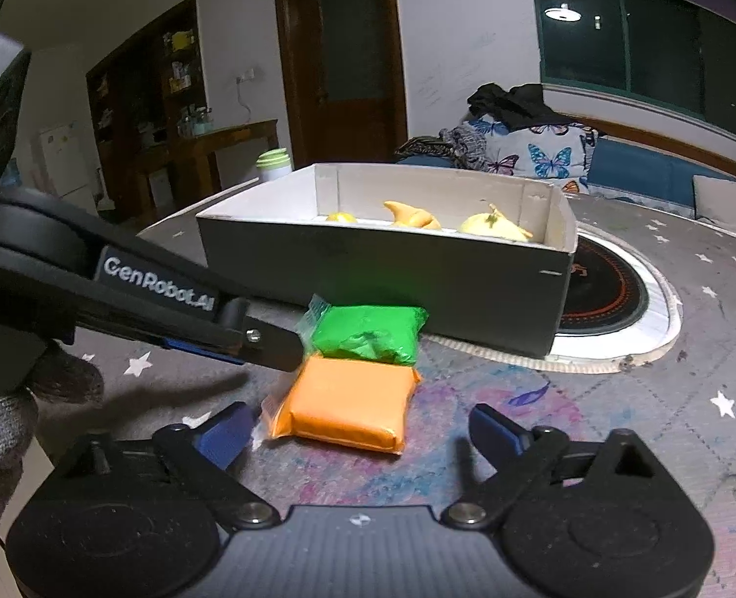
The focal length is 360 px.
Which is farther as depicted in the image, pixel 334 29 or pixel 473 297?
pixel 334 29

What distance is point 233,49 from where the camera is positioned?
2.111 meters

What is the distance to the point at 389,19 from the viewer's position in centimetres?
165.6

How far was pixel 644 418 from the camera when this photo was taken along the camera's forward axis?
0.150m

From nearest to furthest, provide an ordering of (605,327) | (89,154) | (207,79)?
(605,327), (207,79), (89,154)

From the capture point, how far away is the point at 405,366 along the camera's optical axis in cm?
18.8

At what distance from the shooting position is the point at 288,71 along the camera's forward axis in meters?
2.061

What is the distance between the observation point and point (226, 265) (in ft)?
0.932

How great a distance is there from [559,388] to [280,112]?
8.522 feet

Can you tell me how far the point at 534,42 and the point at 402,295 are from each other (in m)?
2.030

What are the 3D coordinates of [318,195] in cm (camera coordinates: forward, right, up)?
(42.7, -5.9, 12.5)

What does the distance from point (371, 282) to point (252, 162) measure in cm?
269.0

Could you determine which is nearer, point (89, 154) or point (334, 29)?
point (334, 29)

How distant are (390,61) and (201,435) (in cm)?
226.6

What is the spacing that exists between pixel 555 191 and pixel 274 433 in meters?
0.313

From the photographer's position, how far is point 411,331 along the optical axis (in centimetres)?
20.1

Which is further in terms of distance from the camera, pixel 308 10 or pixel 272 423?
pixel 308 10

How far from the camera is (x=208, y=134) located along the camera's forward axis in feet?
6.011

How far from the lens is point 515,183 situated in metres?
0.329

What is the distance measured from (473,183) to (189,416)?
32.6 centimetres

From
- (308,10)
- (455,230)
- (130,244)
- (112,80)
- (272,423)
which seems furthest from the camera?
(112,80)

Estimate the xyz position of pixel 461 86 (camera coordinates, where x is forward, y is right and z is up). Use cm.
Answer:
(172.7, 52.4, 118.7)

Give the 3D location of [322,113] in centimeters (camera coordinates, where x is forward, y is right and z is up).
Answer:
(234.2, -31.5, 132.4)
